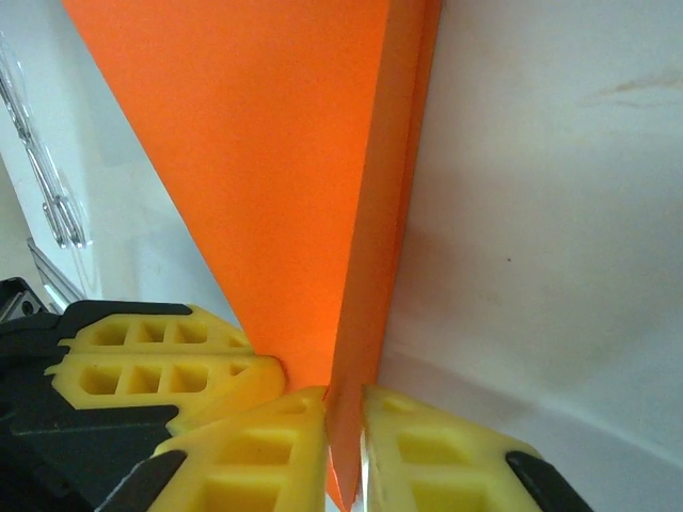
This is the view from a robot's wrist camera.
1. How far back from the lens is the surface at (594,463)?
3.7 in.
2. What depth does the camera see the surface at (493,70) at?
3.1 in.
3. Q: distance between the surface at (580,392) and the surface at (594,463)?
0.7 in.
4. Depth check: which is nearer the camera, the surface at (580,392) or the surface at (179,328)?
The surface at (580,392).
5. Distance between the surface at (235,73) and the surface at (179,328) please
3.3 in.
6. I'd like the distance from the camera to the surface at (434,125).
3.6 in.
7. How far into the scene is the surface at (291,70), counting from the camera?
3.9 in.
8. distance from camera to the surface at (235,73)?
4.3 in.
